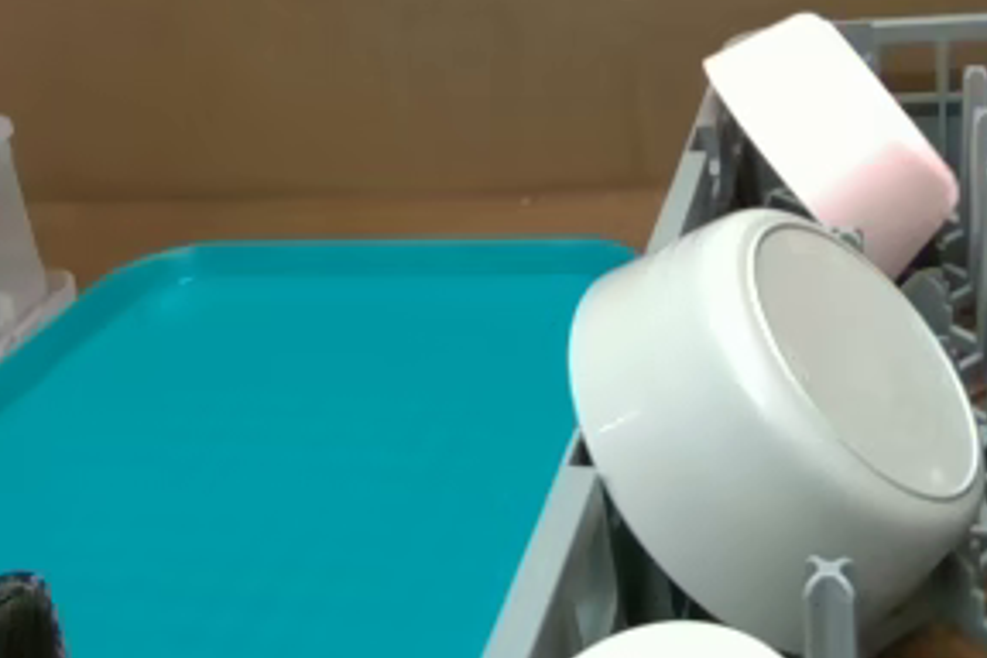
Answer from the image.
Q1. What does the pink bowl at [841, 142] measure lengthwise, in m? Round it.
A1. ~0.10 m

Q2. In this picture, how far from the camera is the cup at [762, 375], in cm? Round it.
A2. ~25 cm

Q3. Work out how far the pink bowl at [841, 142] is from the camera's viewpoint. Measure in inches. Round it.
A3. ~16 in

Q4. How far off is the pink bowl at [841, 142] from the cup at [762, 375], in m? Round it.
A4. ~0.17 m

